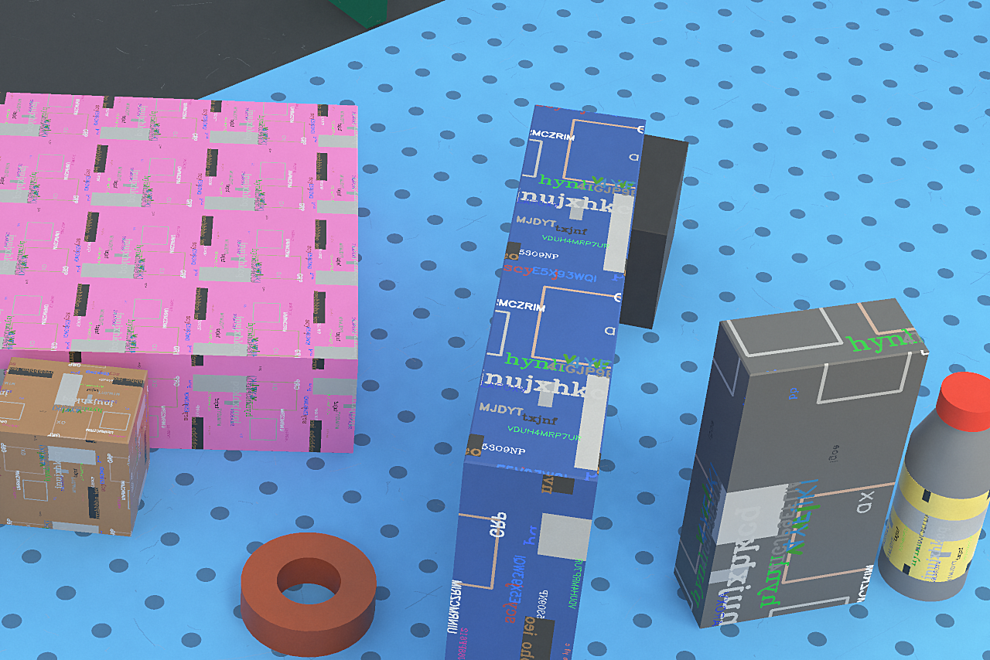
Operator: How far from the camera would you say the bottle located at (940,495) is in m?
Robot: roughly 1.18 metres
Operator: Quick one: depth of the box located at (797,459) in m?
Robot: roughly 1.14 metres
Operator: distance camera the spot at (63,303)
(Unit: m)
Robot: roughly 1.25 metres
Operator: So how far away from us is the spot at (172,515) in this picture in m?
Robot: roughly 1.23 metres
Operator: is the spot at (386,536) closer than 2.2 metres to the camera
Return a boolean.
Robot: true
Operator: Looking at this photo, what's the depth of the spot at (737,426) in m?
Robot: roughly 1.11 metres
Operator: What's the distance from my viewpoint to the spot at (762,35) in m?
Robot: roughly 1.62 metres
